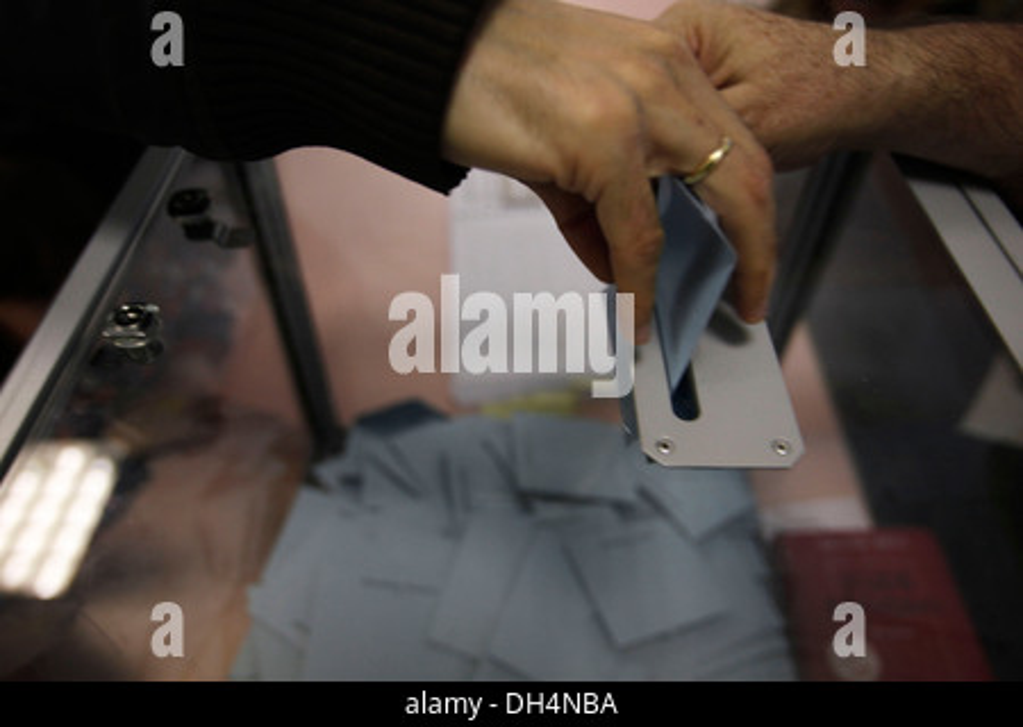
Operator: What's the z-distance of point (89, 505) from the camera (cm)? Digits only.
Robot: 49.7
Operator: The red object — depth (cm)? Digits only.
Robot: 62.2
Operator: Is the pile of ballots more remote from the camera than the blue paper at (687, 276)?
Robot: yes
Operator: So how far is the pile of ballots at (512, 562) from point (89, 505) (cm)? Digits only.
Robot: 28.8
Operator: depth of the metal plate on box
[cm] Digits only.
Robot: 40.3
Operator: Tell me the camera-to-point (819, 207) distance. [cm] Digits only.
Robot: 62.5
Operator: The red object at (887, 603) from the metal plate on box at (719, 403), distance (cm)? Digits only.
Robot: 30.1
